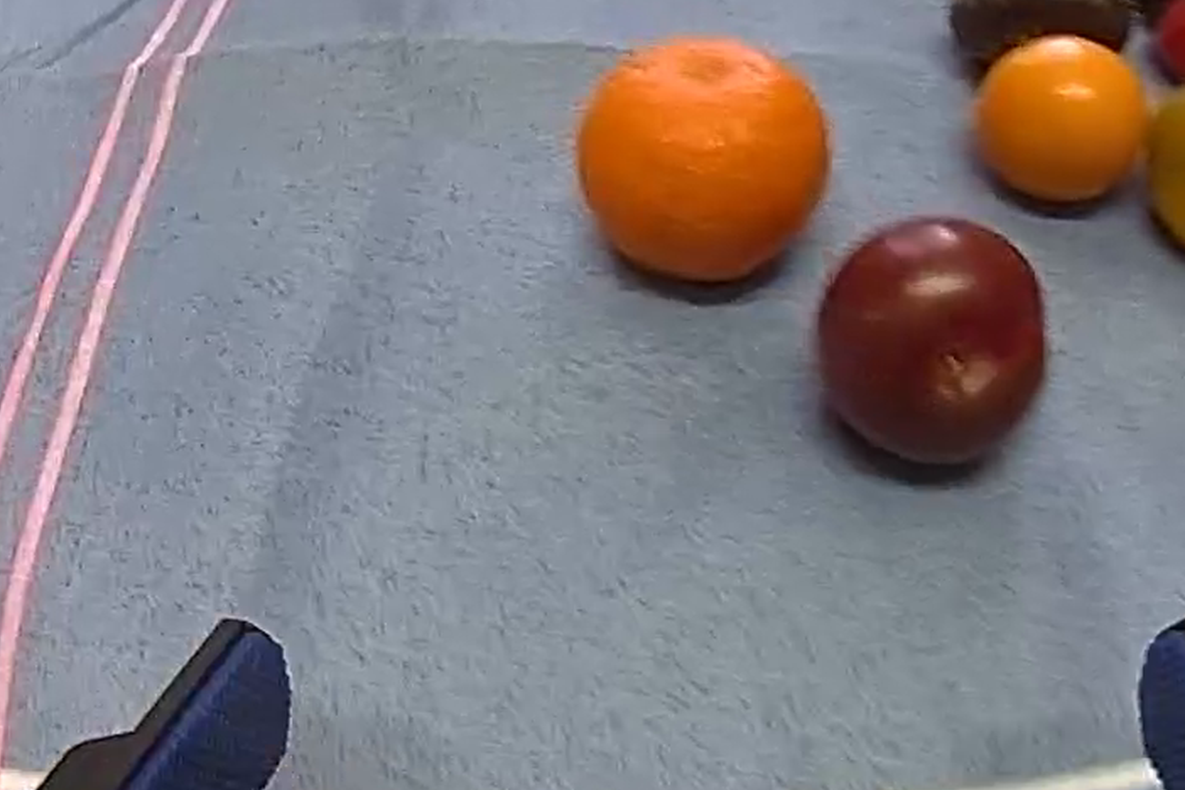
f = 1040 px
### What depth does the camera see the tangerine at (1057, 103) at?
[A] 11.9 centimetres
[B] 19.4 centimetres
[B]

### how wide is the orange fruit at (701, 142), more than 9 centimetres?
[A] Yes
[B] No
[B]

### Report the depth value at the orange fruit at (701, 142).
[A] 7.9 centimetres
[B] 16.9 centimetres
[B]

